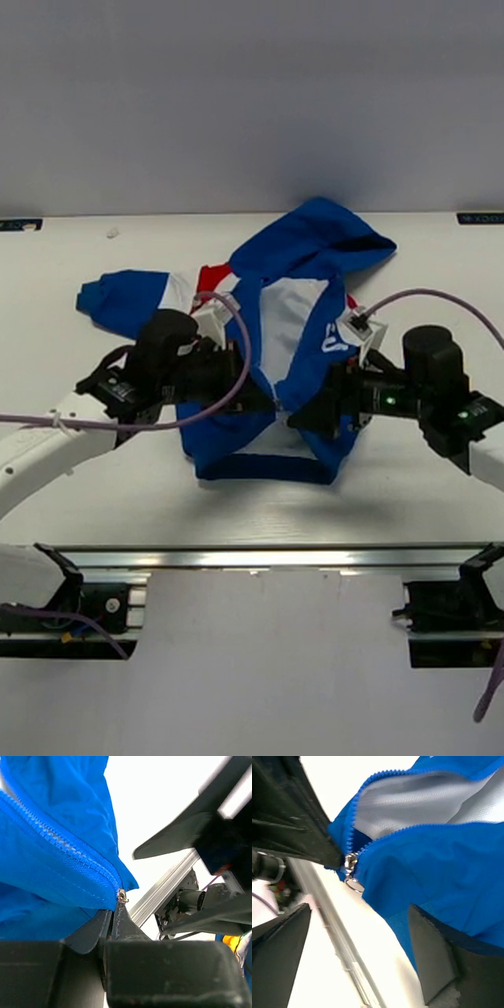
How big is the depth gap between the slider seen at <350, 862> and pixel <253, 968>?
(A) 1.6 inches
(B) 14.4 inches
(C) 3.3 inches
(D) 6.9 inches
C

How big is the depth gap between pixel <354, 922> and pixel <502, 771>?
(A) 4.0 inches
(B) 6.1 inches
A

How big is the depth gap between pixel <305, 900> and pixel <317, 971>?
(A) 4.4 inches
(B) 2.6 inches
B

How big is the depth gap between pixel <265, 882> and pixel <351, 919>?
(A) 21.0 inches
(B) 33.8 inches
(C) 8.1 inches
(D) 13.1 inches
C

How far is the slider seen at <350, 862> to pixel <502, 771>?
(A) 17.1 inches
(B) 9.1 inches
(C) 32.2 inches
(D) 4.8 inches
B

